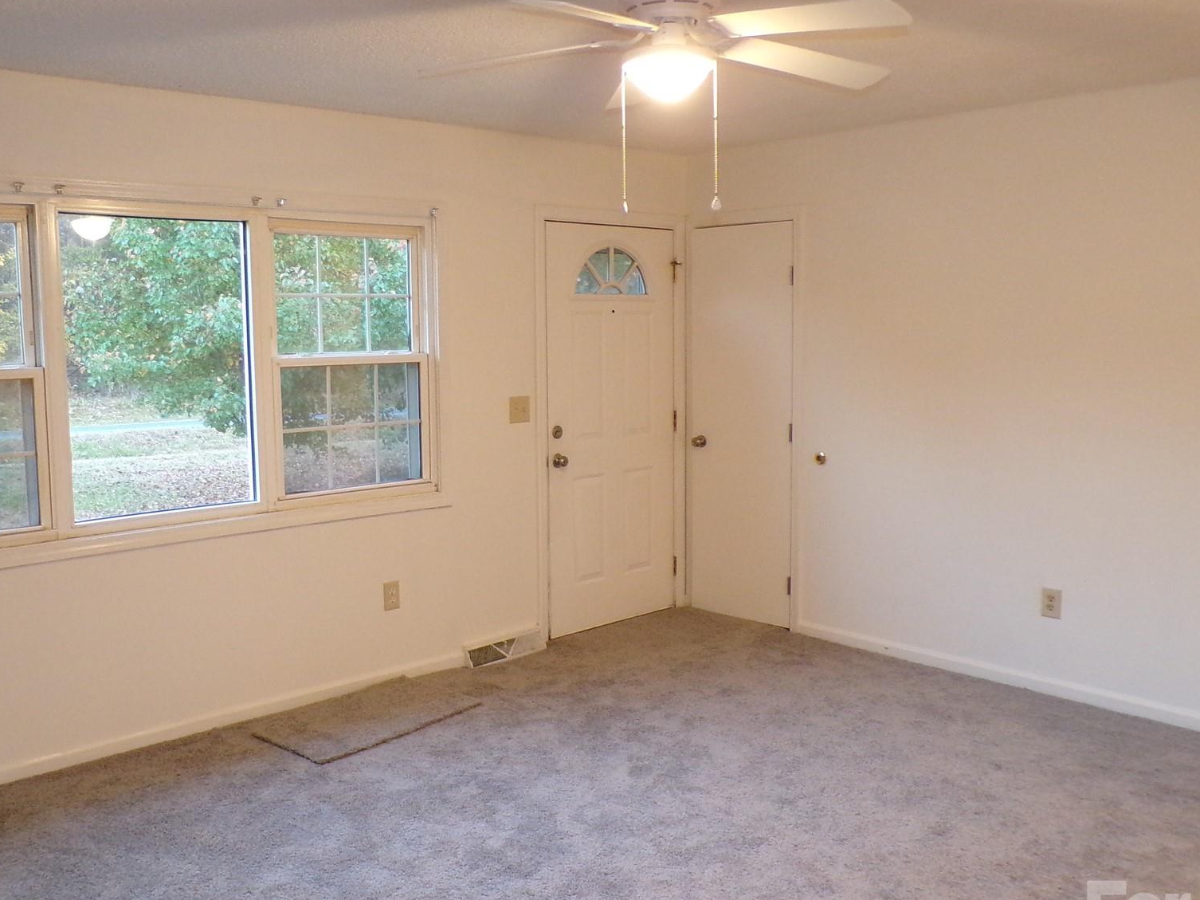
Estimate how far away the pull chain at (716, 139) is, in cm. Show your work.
Edge pixels: (716, 66), (716, 211)
Physical span ≈ 33.0 cm
Span in pixels = 211 − 66 = 145 px
Focal length ≈ 1130 px
Depth = focal length × physical span ÷ span in pixels = 1130 × 33.0 ÷ 145 = 257.2 cm
